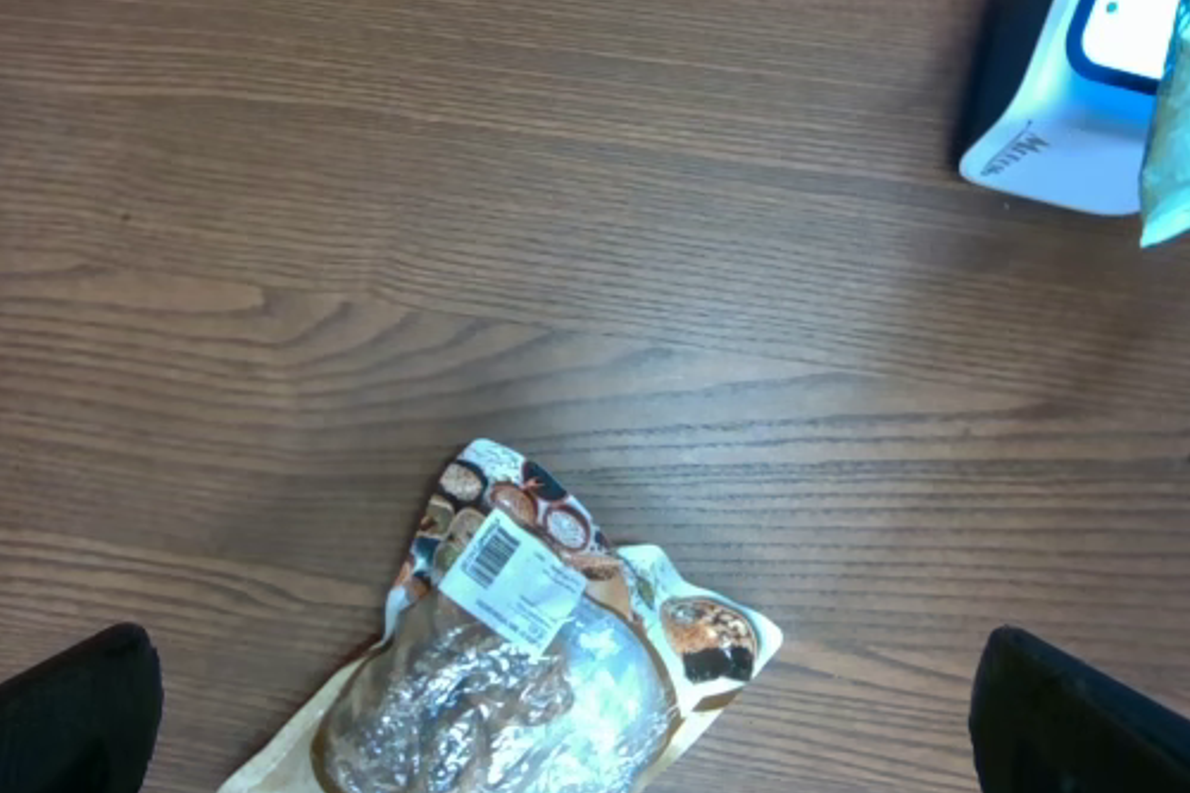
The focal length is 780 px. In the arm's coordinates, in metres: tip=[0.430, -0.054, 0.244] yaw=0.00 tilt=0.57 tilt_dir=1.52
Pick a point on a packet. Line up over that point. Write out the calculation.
Packet: at (555, 667)
Going straight down, the gripper lands at: (535, 541)
Offset right in the image ≈ 0.008 m
Offset up in the image ≈ -0.049 m
Image right, in the arm's axes = (cos(yaw), sin(yaw)) = (cos(0.00), sin(0.00)) = (1.000, 0.000)
Image up, in the arm's axes = (-sin(yaw), cos(yaw)) = (0.000, 1.000)
Move = offset right × image right + offset up × image up = 0.008 × (1.000, 0.000) + (-0.049) × (0.000, 1.000) = (0.008, -0.049) m
New position = tip + move = (0.430, -0.054) + (0.008, -0.049) = (0.438, -0.103) m
Length of the move = √(0.008² + (-0.049)²) = 0.050 m
Lined up to begin with (within 0.02 m)? 0.050 ≥ 0.02, so no
